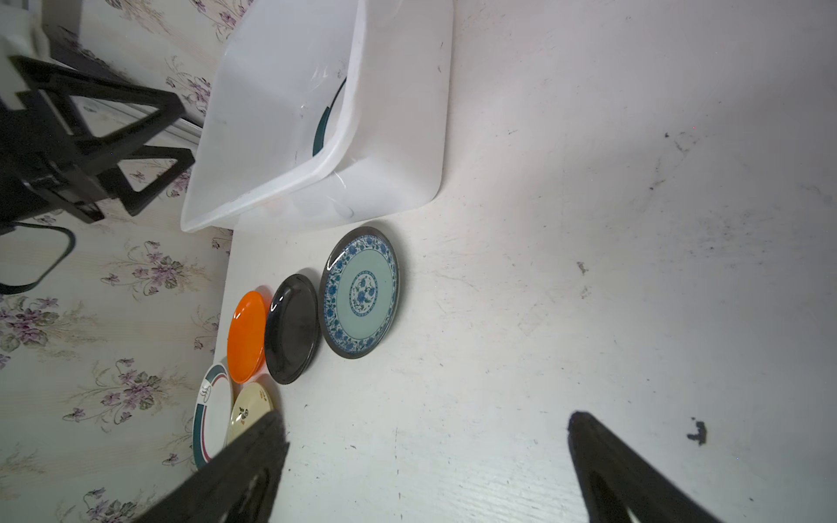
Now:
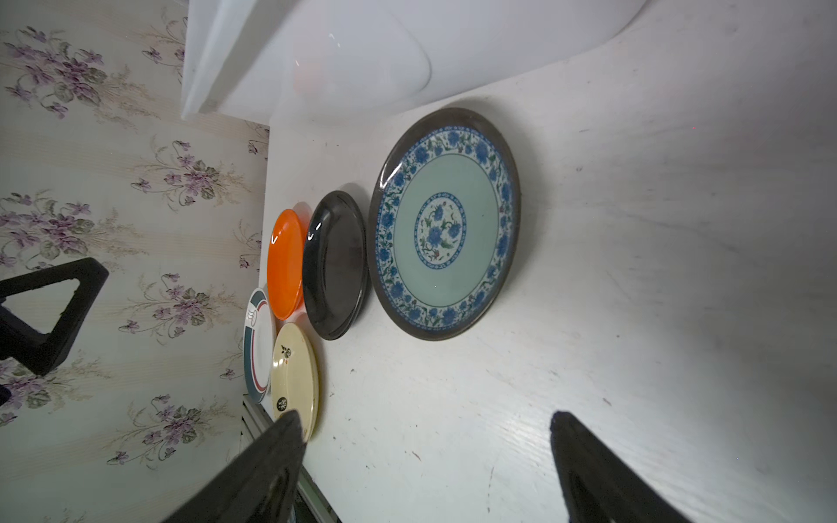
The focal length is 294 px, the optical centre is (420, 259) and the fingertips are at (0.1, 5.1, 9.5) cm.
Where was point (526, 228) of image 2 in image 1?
[404, 286]
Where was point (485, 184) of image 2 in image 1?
[385, 265]
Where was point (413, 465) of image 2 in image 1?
[351, 454]
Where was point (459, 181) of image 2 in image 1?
[373, 264]
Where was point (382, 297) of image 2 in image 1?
[329, 340]
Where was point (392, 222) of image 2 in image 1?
[335, 291]
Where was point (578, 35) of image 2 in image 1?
[415, 200]
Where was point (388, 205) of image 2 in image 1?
[332, 281]
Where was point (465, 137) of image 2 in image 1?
[375, 241]
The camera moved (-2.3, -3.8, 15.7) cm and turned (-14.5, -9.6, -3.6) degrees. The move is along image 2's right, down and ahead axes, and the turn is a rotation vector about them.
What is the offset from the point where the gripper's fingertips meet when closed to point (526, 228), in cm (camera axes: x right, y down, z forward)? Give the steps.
Same point in image 1: (404, 286)
Lens distortion: small
With the camera's turn undone = (404, 286) rotated by (14.5, 9.6, 3.6) degrees = (454, 211)
Disparity in x = 454 - 526 = -72 px
Pixels from centre = 454 - 420 = 34 px
Depth = (focal length · move right - pixels from centre · move ahead) / disparity = (294 · (-2.3) - 34 · 15.7) / (-72) = (-676.2 - 533.8) / (-72) = -1210 / (-72) = 16.8 cm
Right of the camera = (x - centre x) · depth / focal length = (526 - 420) · 16.8 / 294 = 6.1 cm
Down from the camera = (y - centre y) · depth / focal length = (228 - 259) · 16.8 / 294 = -1.8 cm
Offset = (right, down, depth) - fingertips = (6.1, -1.8, 16.8) - (0.1, 5.1, 9.5) = (6.0, -6.9, 7.3) cm
Would closing now pinch that exact spot? no
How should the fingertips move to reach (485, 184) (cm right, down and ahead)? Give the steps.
Same point in image 1: (385, 265)
Lens distortion: small
With the camera's turn undone = (385, 265) rotated by (14.5, 9.6, 3.6) degrees = (436, 189)
Disparity in x = 436 - 485 = -49 px
Pixels from centre = 436 - 420 = 16 px
Depth = (focal length · move right - pixels from centre · move ahead) / disparity = (294 · (-2.3) - 16 · 15.7) / (-49) = (-676.2 - 251.2) / (-49) = -927.4 / (-49) = 18.9 cm
Right of the camera ≈ 4.2 cm
Down from the camera ≈ -4.5 cm
Offset = (right, down, depth) - fingertips = (4.2, -4.5, 18.9) - (0.1, 5.1, 9.5) = (4.1, -9.6, 9.4) cm
Would closing now pinch that exact spot? no
